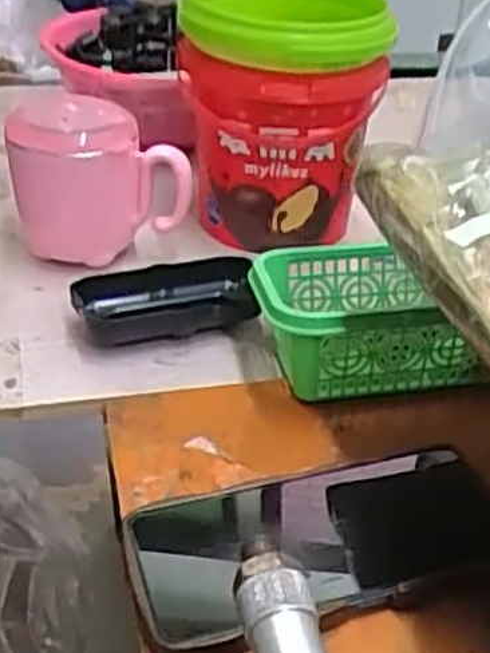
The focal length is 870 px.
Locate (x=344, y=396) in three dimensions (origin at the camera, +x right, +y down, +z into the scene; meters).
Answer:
(0.054, 0.038, 0.465)

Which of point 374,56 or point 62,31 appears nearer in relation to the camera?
point 374,56

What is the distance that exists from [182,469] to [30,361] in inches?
4.88

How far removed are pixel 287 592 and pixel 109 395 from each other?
222mm

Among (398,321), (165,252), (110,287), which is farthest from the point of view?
(165,252)

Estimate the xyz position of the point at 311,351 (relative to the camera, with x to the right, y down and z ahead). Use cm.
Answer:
(3.3, 1.3, 43.7)

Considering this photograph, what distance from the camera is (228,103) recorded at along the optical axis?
553mm

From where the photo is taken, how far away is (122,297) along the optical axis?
0.53 meters

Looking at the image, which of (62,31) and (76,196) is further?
(62,31)

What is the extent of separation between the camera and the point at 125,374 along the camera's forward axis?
1.589 feet

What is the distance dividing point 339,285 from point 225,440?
129mm

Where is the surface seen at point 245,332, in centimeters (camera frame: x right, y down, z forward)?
(0.1, 0.4, 52.0)

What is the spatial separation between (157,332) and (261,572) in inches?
9.88

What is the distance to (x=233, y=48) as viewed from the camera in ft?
1.71

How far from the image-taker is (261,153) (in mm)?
558

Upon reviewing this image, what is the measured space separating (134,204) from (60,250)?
0.07 metres

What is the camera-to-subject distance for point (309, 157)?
22.09 inches

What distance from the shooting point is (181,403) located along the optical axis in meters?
0.47

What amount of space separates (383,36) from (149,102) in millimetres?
222

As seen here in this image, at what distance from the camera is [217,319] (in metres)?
0.52

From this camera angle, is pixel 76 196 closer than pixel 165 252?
Yes

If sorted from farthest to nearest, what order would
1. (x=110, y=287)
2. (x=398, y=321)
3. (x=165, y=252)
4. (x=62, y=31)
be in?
1. (x=62, y=31)
2. (x=165, y=252)
3. (x=110, y=287)
4. (x=398, y=321)

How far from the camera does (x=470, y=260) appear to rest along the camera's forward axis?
322 millimetres
